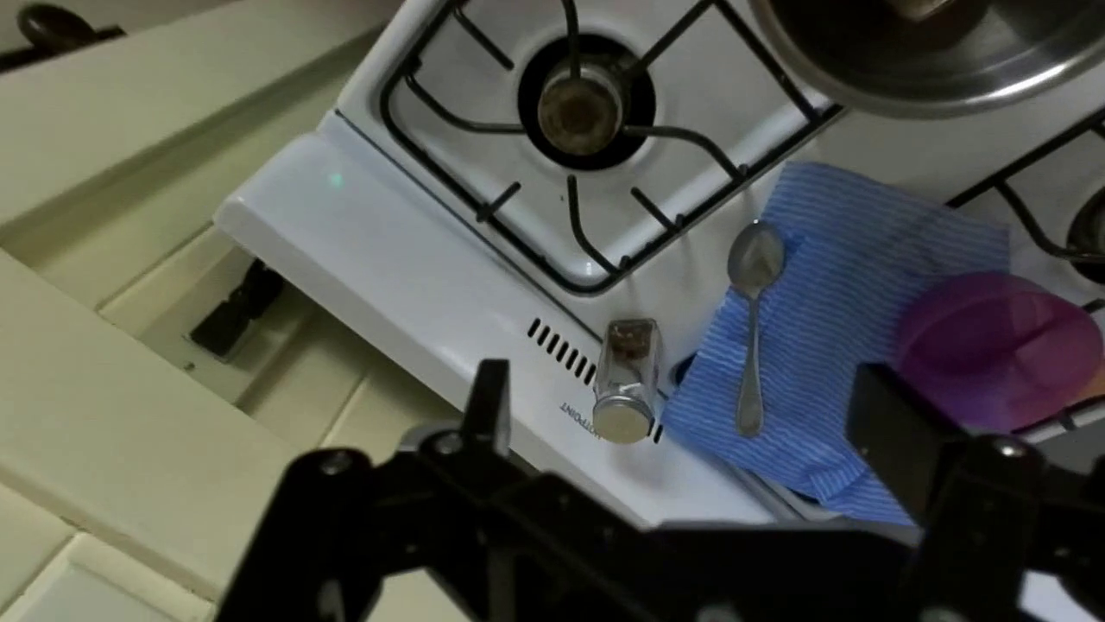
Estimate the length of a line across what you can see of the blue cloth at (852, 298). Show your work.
Physical span ≈ 25.4 cm
Edge pixels: (780, 483), (895, 189)
Span in the image = sqrt((895 - 780)^2 + (483 - 189)^2) = 316 px
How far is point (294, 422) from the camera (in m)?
0.462
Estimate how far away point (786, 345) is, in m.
0.488
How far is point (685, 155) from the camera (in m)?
0.451
